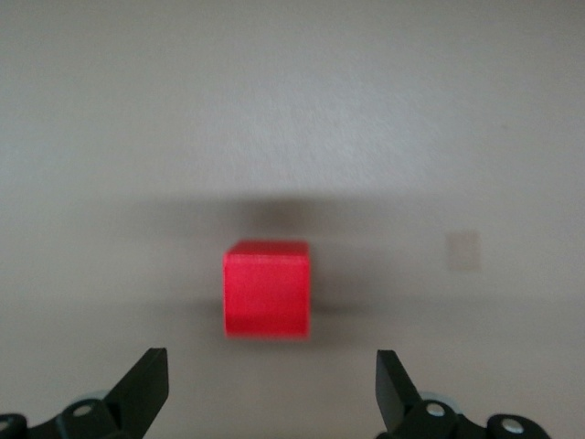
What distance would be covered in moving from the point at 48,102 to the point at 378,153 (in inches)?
8.93

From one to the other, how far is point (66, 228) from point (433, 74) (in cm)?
27.5

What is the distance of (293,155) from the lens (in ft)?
0.788

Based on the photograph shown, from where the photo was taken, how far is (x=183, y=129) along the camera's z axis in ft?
0.786

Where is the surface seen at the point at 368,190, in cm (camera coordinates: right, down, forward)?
(5.0, -2.2, 24.2)

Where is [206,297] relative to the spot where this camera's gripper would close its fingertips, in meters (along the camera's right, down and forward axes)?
(-0.054, -0.008, 0.093)

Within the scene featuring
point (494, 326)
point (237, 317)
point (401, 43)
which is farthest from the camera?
point (494, 326)

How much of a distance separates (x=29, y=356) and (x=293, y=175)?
0.243m

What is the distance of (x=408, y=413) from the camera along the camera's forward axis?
0.355ft

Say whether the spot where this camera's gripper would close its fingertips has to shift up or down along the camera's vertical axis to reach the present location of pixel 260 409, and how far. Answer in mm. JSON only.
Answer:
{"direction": "down", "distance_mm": 80}

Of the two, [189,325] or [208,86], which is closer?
[208,86]

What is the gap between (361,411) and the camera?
268 millimetres

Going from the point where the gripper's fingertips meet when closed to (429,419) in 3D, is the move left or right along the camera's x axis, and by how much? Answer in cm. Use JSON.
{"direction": "right", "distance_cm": 4.9}

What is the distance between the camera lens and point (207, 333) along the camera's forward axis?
0.856 ft

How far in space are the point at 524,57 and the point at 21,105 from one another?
0.337 metres

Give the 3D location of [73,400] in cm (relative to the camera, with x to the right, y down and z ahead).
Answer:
(-17.2, 13.7, 27.3)

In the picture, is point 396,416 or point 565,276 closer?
point 396,416

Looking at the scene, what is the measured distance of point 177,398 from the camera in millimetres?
270

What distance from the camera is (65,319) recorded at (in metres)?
0.262

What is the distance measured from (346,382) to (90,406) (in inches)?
7.85

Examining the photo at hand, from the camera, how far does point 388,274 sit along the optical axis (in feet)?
0.824

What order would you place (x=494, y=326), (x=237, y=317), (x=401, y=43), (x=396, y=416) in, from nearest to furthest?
(x=396, y=416)
(x=237, y=317)
(x=401, y=43)
(x=494, y=326)

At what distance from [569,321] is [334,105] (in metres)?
0.228

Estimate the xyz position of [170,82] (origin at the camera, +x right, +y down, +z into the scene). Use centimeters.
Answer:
(-8.3, -9.4, 23.5)

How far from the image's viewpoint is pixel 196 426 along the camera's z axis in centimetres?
27.3

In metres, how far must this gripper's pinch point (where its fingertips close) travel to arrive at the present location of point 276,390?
0.121

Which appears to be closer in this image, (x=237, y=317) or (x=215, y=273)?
(x=237, y=317)
